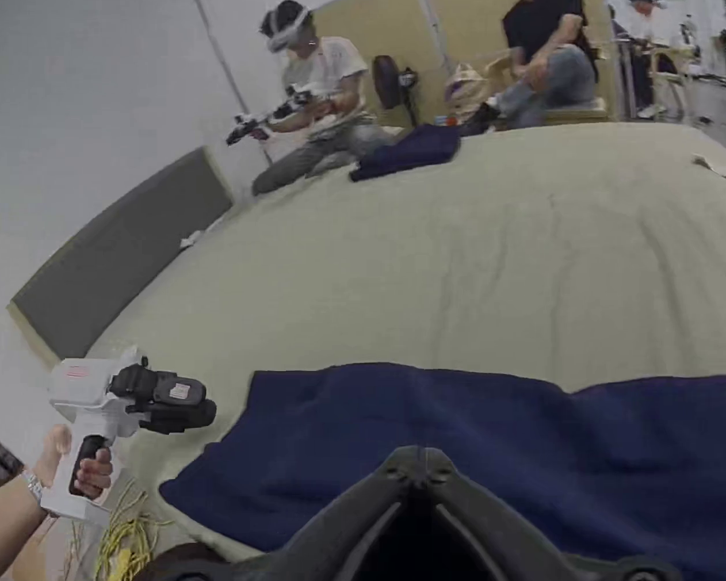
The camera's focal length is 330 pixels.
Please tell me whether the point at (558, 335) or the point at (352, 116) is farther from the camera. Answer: The point at (352, 116).
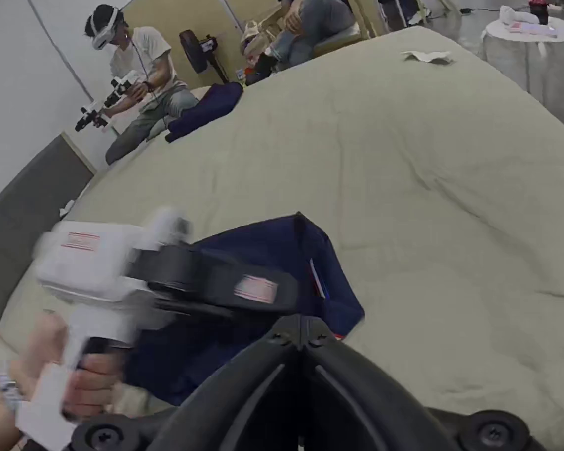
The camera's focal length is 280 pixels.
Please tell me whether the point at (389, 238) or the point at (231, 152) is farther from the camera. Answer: The point at (231, 152).
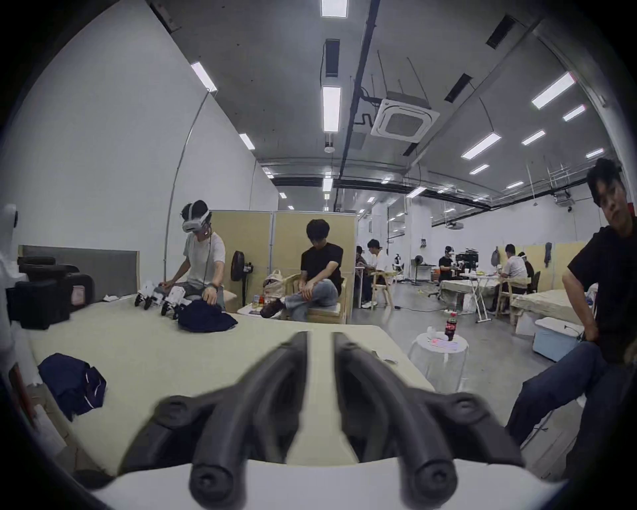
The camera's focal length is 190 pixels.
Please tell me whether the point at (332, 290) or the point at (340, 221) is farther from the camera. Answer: The point at (340, 221).
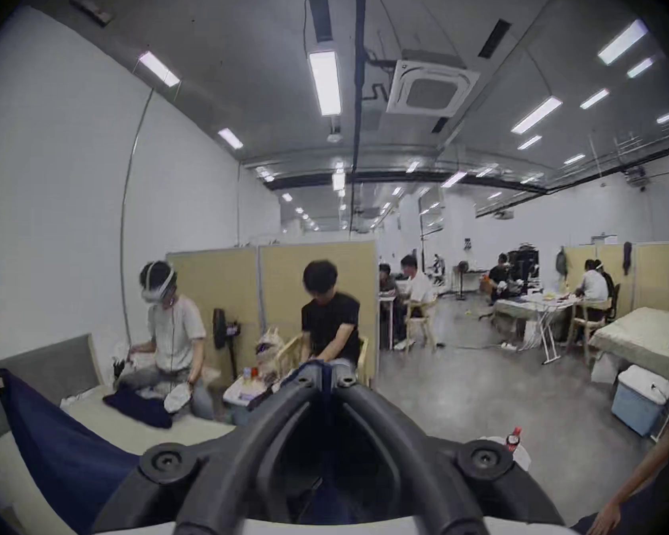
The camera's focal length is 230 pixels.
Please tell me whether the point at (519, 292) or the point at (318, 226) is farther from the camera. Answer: The point at (318, 226).
